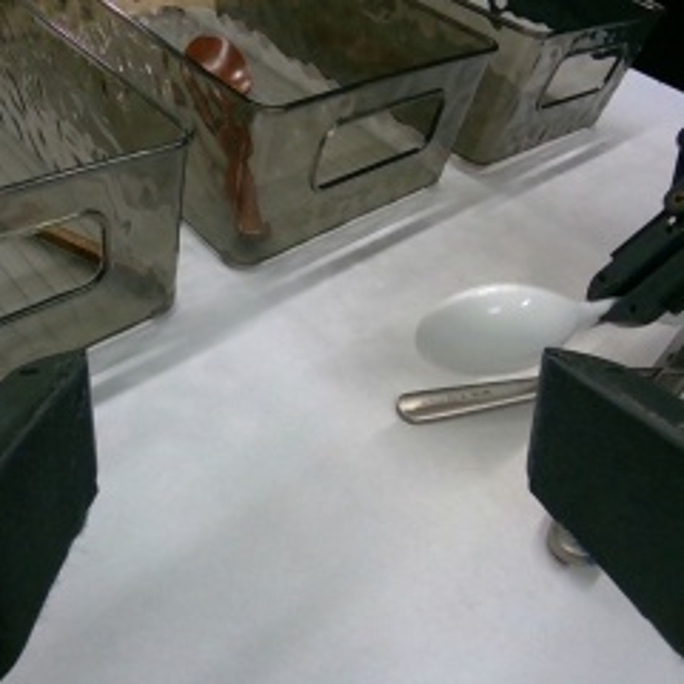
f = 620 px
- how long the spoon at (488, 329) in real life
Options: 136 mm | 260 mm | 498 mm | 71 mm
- 71 mm
